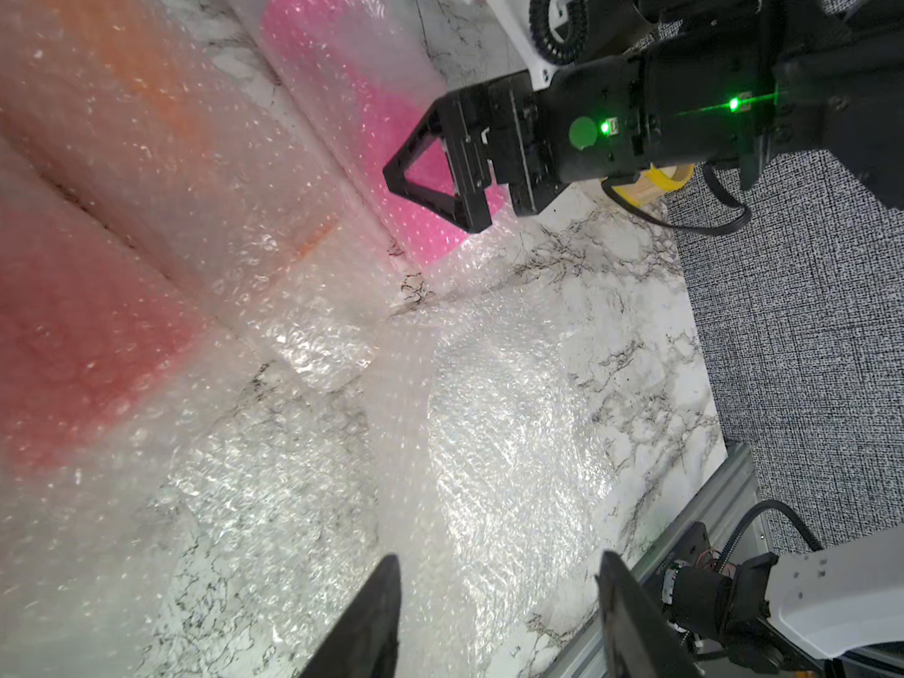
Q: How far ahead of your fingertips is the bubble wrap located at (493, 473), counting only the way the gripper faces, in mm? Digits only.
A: 208
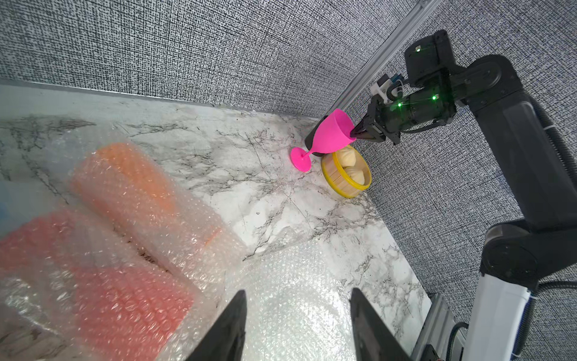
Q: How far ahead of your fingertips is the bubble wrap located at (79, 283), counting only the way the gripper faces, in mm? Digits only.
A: 64
